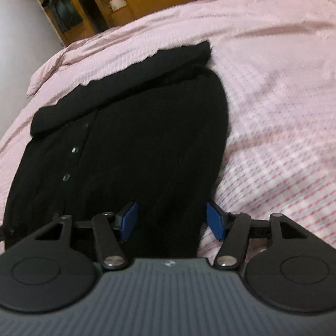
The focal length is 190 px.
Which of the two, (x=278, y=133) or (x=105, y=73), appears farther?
(x=105, y=73)

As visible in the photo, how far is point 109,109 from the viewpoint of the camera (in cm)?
31.9

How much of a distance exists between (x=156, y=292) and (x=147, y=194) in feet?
0.459

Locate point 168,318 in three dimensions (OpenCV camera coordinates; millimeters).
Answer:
(0, 37, 36)

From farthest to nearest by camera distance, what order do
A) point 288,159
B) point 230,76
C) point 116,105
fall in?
point 116,105 → point 230,76 → point 288,159

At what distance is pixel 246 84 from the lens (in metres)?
0.230

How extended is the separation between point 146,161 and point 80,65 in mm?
871

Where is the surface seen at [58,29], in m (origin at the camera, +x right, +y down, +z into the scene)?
(-2.019, -2.492, 2.363)

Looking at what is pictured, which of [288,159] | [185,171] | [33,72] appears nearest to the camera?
[288,159]

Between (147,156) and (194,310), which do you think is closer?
(194,310)

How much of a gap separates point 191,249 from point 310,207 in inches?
3.93

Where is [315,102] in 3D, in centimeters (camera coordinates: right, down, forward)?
(17.6, -7.7, 16.8)

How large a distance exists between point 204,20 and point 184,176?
69.7 centimetres

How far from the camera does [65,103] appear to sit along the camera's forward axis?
45.0cm

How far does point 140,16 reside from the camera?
217.0cm

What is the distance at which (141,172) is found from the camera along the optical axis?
0.203 meters

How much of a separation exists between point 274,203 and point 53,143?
37.7 centimetres

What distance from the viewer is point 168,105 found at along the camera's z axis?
0.261 m

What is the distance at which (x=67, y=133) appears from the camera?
32.9cm

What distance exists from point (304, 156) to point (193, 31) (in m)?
0.510

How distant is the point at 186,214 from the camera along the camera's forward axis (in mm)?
157

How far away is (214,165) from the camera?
174mm

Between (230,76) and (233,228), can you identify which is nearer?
(233,228)
